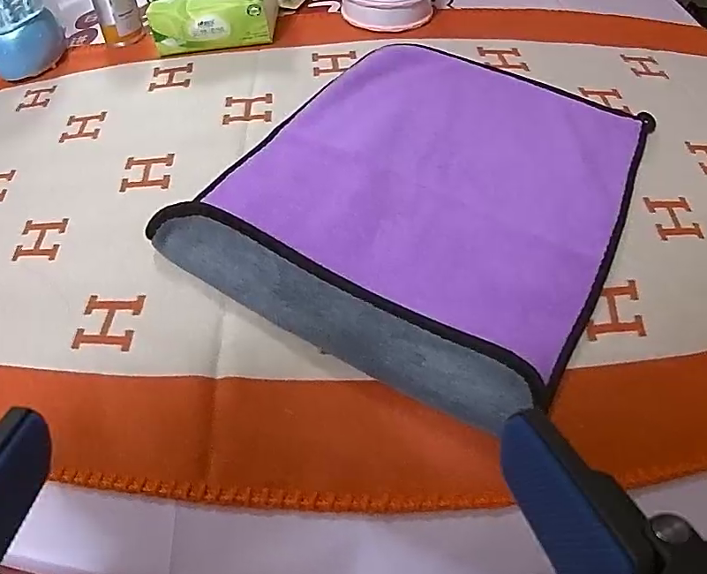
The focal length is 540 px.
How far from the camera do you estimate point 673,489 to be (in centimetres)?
27.2

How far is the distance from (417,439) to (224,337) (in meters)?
0.139

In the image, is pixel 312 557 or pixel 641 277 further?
pixel 641 277

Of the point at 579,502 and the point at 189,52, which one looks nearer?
the point at 579,502

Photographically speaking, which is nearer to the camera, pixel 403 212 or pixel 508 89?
pixel 403 212

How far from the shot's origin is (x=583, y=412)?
0.305 metres

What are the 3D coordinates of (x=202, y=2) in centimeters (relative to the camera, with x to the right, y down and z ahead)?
(-15.3, -30.2, 49.9)

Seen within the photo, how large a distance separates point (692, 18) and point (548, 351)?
61.6 cm

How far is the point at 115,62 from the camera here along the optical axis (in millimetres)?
551

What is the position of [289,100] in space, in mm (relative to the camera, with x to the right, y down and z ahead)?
(-57, -175, 483)

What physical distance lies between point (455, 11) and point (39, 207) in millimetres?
506

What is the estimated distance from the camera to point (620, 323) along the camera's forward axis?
338mm

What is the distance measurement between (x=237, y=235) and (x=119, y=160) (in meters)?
0.176

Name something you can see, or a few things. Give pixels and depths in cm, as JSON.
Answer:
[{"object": "towel", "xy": [433, 195], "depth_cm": 40.1}]

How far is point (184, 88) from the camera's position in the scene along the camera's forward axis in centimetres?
50.7

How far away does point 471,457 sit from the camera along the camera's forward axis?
0.295 meters

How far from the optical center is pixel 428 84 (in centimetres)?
47.9

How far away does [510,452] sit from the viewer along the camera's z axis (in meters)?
0.112
